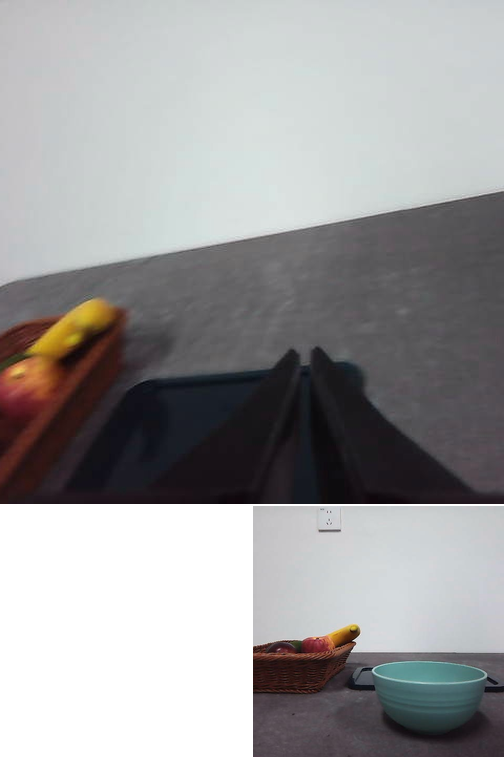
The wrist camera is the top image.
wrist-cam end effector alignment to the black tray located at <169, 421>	left by 13.3 centimeters, down by 25.9 centimeters
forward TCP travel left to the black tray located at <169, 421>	27.7 centimeters
